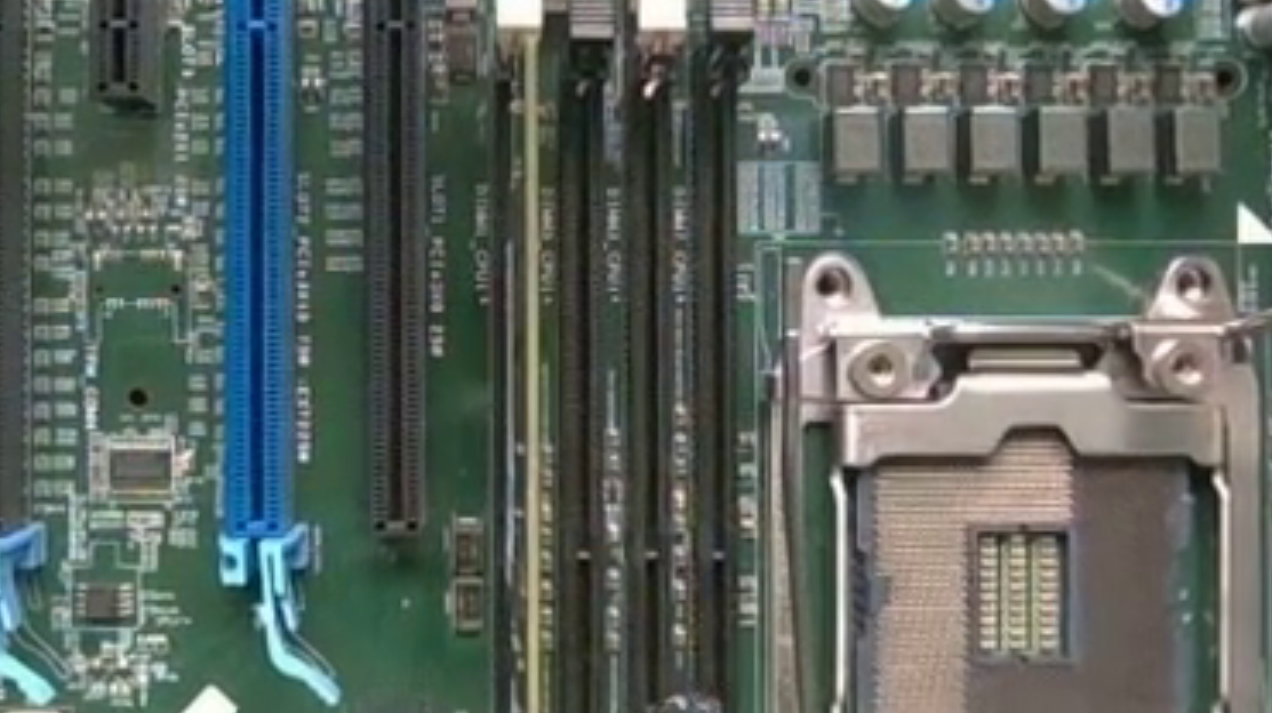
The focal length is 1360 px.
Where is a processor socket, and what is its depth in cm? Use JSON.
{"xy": [1040, 632], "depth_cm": 20.6}
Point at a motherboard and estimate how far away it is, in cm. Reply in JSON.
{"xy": [481, 221], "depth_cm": 20.8}
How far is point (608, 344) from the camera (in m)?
0.206
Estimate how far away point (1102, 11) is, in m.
0.209
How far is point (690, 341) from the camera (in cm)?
20.6
